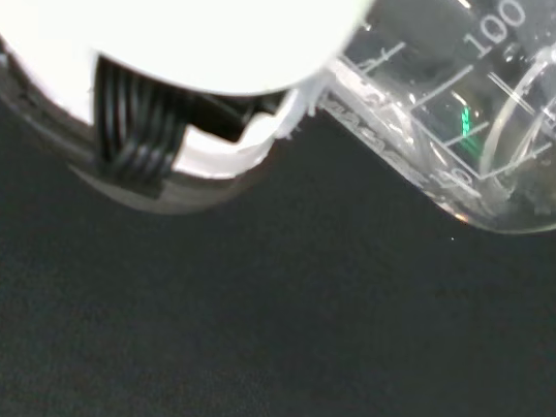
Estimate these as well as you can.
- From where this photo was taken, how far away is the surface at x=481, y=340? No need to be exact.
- about 26 cm
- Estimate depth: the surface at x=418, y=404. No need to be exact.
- about 26 cm
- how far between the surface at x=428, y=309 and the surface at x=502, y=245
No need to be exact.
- about 4 cm
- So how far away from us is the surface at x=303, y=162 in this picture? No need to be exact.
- about 26 cm
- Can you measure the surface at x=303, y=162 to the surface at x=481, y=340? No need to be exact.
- about 10 cm
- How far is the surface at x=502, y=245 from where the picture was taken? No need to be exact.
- about 27 cm
